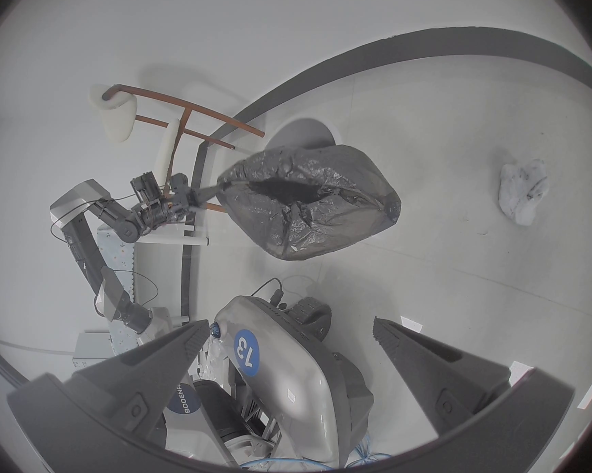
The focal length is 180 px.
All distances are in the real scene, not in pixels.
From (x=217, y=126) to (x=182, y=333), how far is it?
1340 mm

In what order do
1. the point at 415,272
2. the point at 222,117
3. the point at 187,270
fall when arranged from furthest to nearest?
the point at 187,270 > the point at 222,117 > the point at 415,272

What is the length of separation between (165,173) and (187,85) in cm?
48.3

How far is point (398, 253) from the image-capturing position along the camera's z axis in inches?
14.06

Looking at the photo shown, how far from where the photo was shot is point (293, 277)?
575 mm

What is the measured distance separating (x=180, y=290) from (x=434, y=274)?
1992 millimetres

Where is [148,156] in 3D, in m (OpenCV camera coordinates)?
(-1.211, -0.662, 1.108)

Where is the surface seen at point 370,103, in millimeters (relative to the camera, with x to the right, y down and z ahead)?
(210, -363, 397)

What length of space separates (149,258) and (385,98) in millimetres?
1915

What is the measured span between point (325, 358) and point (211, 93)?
1.073 meters

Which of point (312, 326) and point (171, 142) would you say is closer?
point (312, 326)

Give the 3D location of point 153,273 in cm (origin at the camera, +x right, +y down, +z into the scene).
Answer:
(-133.3, 34.8, 135.0)

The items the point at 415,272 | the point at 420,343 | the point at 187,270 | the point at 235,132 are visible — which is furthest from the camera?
the point at 187,270

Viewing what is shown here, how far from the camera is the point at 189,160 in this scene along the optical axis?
140.9 cm

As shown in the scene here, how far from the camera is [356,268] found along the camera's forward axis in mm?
424

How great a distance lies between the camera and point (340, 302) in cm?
44.3

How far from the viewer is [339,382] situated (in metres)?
0.250

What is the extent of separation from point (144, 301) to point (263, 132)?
5.931ft

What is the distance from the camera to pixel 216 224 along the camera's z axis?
112.2 centimetres

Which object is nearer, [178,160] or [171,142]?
[171,142]

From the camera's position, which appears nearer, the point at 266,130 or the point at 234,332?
the point at 234,332

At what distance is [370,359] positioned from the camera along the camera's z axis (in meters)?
0.364

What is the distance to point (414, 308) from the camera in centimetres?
31.5
